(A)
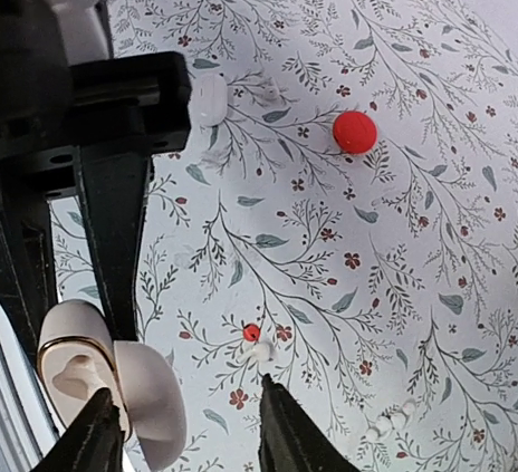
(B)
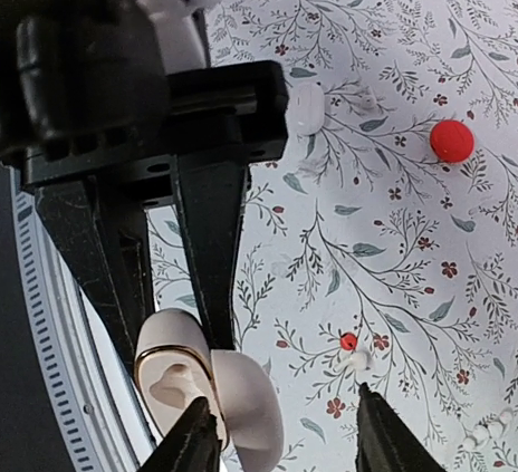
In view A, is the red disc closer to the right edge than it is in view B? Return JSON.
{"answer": "no"}
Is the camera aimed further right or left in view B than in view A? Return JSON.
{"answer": "left"}
